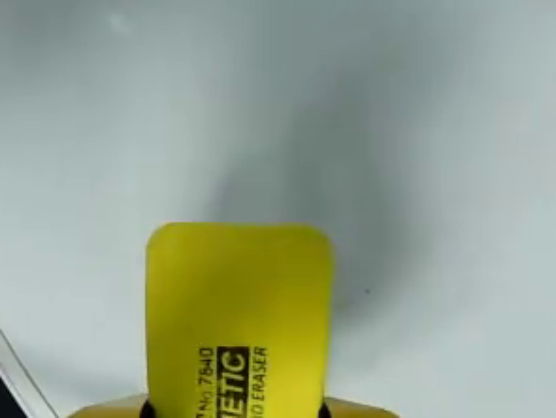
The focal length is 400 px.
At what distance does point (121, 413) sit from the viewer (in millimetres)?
81

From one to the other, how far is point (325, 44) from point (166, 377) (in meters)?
0.164

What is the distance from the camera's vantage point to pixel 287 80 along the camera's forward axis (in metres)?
0.180

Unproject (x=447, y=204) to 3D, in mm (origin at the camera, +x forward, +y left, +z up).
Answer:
(178, -81, 3)

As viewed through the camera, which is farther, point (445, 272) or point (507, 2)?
point (507, 2)

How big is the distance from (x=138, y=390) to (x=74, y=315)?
0.153 feet

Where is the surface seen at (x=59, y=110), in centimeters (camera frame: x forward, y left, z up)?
(17.3, 10.8, 5.1)

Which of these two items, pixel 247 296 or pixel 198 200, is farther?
pixel 198 200

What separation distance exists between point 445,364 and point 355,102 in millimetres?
132

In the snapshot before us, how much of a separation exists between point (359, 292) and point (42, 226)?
0.499 feet

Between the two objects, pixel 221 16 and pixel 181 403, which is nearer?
pixel 181 403

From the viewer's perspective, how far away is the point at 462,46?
18.8 cm

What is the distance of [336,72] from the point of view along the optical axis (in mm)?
182

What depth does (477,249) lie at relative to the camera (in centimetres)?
17.7

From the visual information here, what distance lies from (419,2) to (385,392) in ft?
0.664

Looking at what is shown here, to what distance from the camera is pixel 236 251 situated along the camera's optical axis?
92 millimetres

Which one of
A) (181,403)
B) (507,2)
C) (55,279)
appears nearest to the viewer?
(181,403)

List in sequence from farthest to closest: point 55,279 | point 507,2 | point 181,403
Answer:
point 507,2 > point 55,279 > point 181,403

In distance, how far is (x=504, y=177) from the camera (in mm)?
182

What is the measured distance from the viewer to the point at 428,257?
0.574 feet

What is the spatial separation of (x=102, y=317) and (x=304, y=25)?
0.171 meters

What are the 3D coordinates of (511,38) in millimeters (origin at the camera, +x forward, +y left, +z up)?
(192, -141, 102)

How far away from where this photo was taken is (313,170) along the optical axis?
6.94 inches
